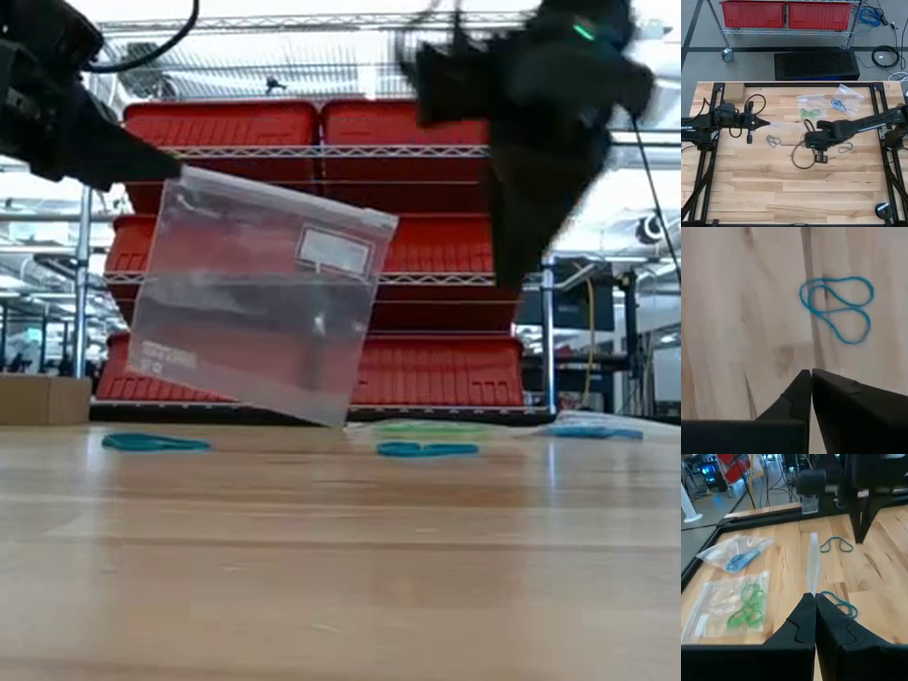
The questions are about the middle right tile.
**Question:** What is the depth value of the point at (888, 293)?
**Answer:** 20.8 cm

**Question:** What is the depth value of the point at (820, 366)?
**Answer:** 20.5 cm

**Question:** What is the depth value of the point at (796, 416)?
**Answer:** 6.0 cm

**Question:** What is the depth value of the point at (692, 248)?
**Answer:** 18.4 cm

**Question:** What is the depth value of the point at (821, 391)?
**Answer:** 7.7 cm

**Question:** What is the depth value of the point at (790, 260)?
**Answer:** 19.5 cm

